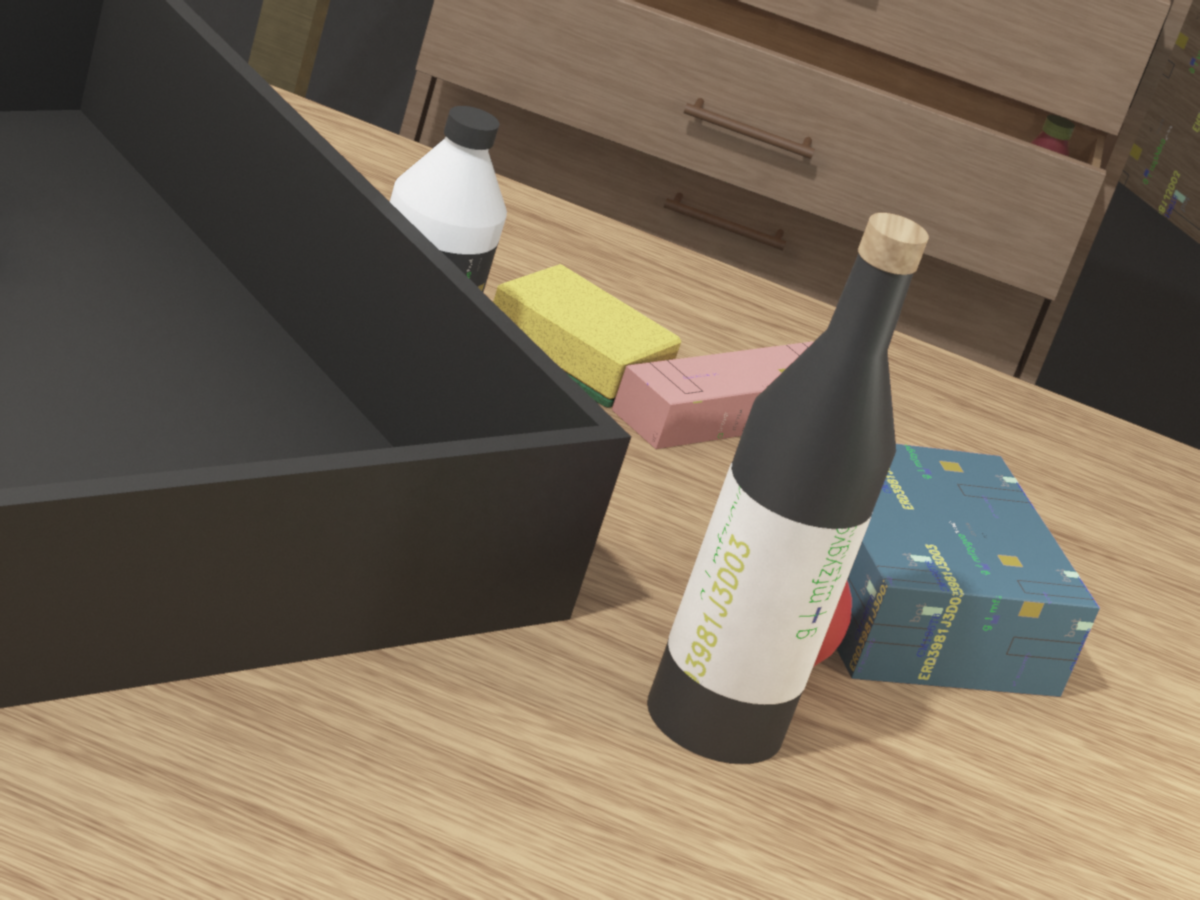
the box at [962, 582] depth from viewpoint:
1.63 meters
camera distance difference the sponge at [584, 329] vs the bottle at [789, 521]:
0.37 meters
estimated depth of pixel [923, 460]:
1.74 meters
farther from viewpoint pixel [295, 763] vs pixel [717, 486]:
pixel [717, 486]
which nearer pixel [87, 572] or pixel [998, 591]:
pixel [87, 572]
sensor-to-pixel [256, 163] distance:
1.79 meters
pixel [278, 144] range from camera:
1.77 meters
distance pixel [717, 486] to the bottle at [789, 521]:
0.32 meters
